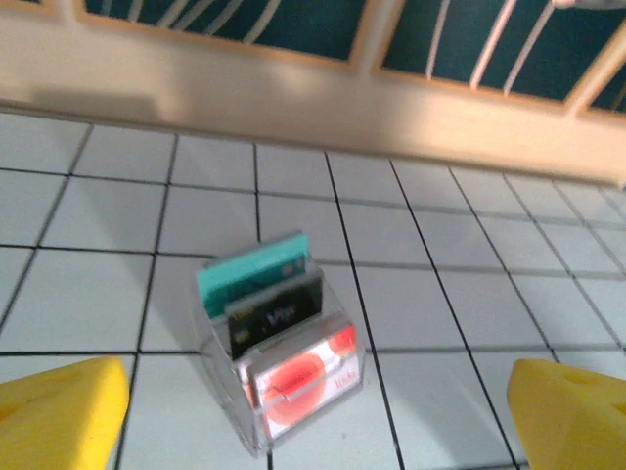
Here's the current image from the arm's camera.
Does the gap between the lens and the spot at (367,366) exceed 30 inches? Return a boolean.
False
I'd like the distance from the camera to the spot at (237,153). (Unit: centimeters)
Maybe 49.6 centimeters.
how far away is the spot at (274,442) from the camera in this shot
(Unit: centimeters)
27.5 centimeters from the camera.
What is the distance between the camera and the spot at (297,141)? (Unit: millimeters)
The depth is 567 millimeters.
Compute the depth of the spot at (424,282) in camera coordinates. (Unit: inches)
Around 16.6 inches.
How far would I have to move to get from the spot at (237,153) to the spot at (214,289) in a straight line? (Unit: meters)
Estimated: 0.262 meters.
